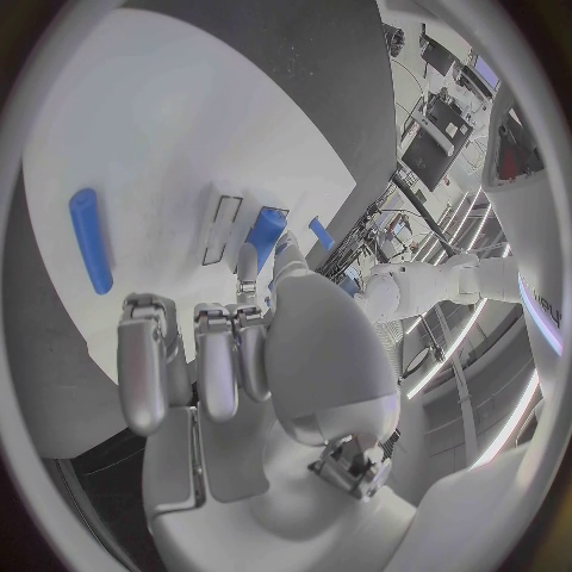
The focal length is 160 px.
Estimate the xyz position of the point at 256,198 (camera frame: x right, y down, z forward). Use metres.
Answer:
(-0.021, -0.062, 0.132)

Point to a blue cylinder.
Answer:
(89, 238)

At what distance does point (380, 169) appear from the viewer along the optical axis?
0.324 m

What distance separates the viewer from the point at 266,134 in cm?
9.4

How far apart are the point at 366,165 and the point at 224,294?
1.036ft

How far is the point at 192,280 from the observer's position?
0.146m

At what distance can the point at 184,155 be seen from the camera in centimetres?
6.8

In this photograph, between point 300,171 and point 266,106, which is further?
point 300,171

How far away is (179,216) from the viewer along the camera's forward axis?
92mm

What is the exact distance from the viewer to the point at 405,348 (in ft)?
7.320

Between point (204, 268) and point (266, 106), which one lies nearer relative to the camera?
point (266, 106)

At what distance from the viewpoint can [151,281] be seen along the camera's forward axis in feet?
0.351

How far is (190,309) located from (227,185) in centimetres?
12.9

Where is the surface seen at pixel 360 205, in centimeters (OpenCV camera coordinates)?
(23.9, -19.4, 42.4)

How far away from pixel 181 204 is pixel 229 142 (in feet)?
0.144

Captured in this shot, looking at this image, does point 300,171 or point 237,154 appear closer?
point 237,154

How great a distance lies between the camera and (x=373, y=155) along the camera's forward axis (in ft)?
0.790

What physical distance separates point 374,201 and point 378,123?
1.435 feet
